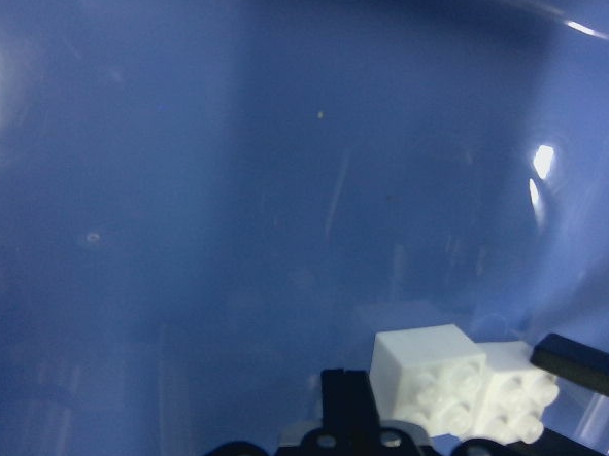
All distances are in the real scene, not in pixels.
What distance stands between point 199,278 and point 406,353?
70 millimetres

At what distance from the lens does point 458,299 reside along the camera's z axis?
0.550 feet

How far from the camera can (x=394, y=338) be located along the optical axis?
0.16m

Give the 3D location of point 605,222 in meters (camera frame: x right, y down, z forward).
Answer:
(0.113, -0.002, 0.177)

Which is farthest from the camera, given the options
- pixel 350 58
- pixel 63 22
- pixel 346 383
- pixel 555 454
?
pixel 555 454

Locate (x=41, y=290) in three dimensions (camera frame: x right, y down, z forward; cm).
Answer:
(-6.7, 1.6, 12.2)

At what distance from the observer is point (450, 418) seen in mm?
158

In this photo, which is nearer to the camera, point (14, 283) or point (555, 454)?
point (14, 283)

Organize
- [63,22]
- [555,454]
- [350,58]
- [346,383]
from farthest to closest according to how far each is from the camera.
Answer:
[555,454], [346,383], [350,58], [63,22]

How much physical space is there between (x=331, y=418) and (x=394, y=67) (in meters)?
0.10

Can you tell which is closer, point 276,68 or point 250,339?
point 276,68

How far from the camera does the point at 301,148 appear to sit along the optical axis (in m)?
0.13

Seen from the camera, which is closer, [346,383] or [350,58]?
[350,58]

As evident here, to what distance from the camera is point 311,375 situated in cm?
16.0

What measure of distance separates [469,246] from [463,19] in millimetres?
72

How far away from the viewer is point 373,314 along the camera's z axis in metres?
0.16

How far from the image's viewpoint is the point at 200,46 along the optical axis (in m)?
0.11

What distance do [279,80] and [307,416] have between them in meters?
0.11

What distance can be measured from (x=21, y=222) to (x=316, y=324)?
0.09 m

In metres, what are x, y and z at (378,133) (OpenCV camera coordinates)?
(0.021, -0.027, 0.135)

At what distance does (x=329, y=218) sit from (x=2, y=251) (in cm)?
8.4

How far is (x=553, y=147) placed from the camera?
157mm

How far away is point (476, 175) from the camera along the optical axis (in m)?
0.15
